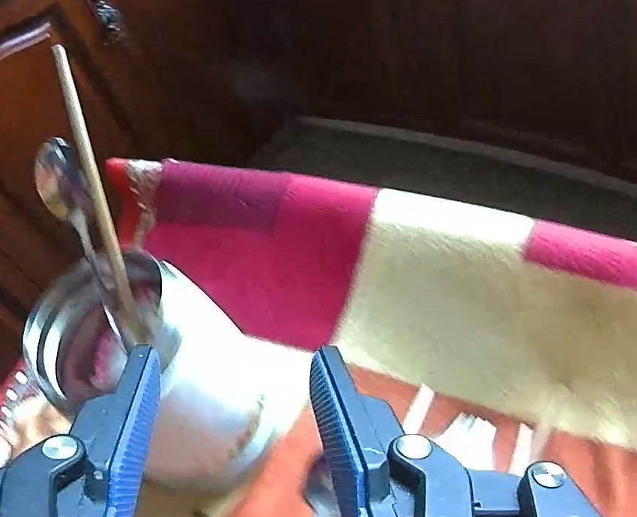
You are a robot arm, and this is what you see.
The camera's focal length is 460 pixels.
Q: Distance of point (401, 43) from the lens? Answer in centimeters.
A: 89.6 centimeters
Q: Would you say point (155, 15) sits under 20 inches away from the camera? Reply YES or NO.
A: NO
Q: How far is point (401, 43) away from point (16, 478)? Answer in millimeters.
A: 997 millimeters
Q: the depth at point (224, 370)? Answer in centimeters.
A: 20.8 centimeters
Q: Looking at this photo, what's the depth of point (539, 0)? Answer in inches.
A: 26.0 inches
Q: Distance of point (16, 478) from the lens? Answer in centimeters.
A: 5.9 centimeters
